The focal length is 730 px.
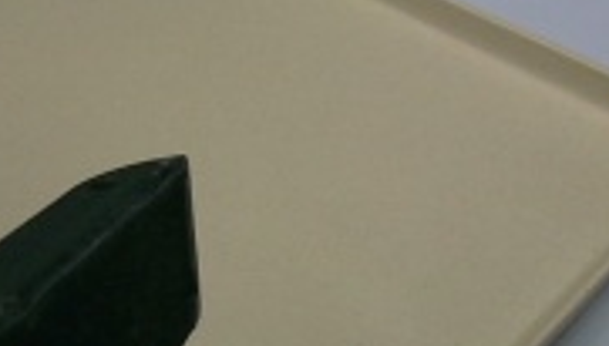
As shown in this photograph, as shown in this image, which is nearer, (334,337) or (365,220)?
(334,337)

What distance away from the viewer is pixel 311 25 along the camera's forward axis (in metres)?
0.30

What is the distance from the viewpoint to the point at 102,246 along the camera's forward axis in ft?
0.26

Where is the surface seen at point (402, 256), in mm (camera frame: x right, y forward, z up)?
(28, 208, -24)

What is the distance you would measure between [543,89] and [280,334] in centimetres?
12.2

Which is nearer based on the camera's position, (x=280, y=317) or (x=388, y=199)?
(x=280, y=317)

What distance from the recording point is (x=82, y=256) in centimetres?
7.5

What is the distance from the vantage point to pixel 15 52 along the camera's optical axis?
31.8cm

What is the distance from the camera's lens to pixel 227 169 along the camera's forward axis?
247 millimetres

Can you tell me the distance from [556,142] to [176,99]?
136 mm

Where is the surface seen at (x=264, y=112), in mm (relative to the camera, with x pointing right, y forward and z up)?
(-13, 264, 21)

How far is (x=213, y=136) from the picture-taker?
26.0 centimetres

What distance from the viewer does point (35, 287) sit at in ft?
0.23

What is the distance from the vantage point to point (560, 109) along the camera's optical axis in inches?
9.31

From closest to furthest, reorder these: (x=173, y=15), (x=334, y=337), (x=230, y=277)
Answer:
(x=334, y=337), (x=230, y=277), (x=173, y=15)

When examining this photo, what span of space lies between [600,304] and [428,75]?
108mm

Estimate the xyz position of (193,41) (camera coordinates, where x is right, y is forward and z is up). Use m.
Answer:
(-0.042, 0.303, 0.052)

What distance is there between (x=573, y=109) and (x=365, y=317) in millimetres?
102

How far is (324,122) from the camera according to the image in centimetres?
25.4

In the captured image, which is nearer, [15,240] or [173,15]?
[15,240]

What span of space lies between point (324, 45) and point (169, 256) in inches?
8.12

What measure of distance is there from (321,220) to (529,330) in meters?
0.07

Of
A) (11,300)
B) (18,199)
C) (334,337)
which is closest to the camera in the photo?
(11,300)
